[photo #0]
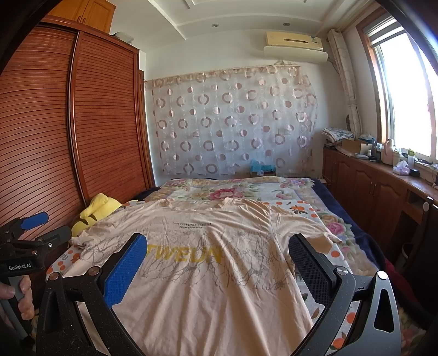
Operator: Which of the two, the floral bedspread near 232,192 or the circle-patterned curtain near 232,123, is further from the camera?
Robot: circle-patterned curtain
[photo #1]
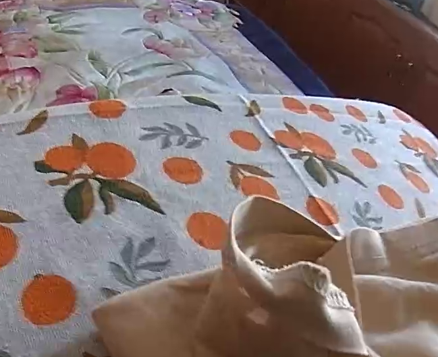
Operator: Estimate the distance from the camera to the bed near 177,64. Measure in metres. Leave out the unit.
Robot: 0.874
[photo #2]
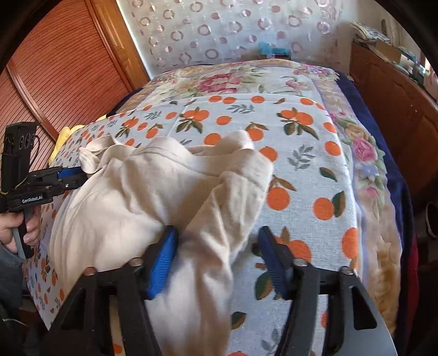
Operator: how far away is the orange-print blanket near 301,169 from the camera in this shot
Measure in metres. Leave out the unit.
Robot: 0.145
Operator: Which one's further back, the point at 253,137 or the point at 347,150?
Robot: point at 347,150
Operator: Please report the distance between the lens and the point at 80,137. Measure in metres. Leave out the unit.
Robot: 0.323
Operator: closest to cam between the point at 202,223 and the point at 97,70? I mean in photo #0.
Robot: point at 202,223
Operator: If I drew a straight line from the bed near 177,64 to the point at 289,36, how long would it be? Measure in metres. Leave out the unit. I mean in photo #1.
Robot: 1.006
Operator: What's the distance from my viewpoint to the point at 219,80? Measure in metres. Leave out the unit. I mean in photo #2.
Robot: 0.844
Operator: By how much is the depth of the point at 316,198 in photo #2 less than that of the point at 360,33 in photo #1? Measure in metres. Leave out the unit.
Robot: 1.298
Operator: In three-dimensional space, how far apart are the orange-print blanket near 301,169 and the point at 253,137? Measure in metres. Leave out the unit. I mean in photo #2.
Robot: 0.064
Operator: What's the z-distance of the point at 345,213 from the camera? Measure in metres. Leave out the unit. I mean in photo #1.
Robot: 0.195
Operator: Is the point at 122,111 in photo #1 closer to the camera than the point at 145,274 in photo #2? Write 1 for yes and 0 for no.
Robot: 0
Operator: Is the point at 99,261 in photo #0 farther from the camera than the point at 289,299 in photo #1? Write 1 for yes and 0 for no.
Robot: 1
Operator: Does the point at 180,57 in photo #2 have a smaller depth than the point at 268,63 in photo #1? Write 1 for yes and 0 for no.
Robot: 0
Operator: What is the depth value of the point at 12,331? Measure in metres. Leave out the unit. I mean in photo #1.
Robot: 0.105
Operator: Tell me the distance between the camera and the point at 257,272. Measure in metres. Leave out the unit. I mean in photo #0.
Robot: 0.262
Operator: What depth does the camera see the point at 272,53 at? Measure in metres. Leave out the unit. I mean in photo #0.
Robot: 1.511
